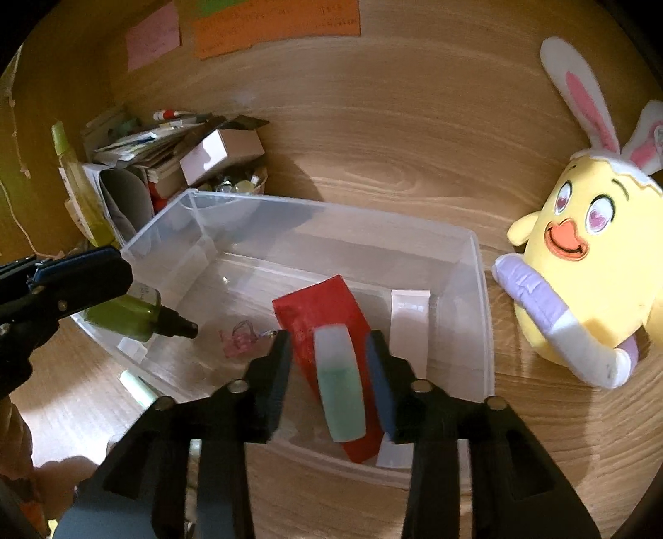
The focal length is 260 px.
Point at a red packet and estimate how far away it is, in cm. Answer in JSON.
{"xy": [327, 307], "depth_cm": 17.8}
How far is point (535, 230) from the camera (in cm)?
16.2
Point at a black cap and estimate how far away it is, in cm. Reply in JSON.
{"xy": [175, 324], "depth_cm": 16.3}
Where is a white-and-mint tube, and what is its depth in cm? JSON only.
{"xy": [340, 386], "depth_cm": 12.7}
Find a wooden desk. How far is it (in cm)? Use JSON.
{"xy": [414, 137], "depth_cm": 21.2}
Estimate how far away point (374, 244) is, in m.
0.193
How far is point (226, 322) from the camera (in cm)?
20.3
